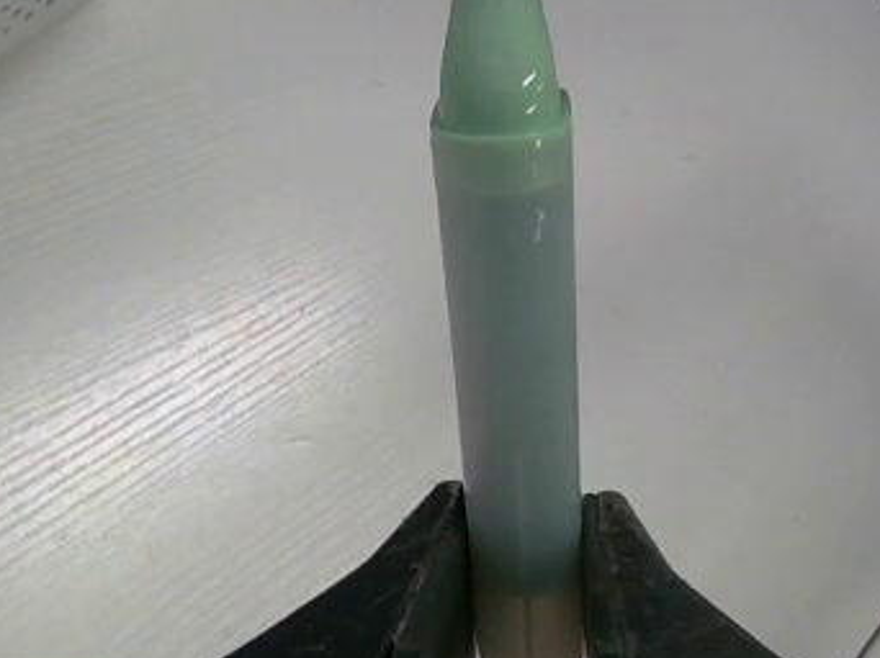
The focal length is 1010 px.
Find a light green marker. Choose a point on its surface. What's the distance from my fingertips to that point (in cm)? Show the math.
Where the fingertips would meet: at (531, 507), depth ~ 14.9 cm
Light green marker: at (503, 163), depth ~ 9.7 cm
Forward = object depth - fingertip depth = 9.7 - 14.9 = -5.2 cm
Right of the fingertips ~ -0.1 cm
Down from the fingertips ~ -3.9 cm
Total distance = sqrt(forward**2 + right**2 + down**2) = sqrt((-5.2)**2 + (-0.1)**2 + (-3.9)**2) = 6.5 cm
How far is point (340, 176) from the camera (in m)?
0.44
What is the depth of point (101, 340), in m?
0.36
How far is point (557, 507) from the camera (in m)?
0.12
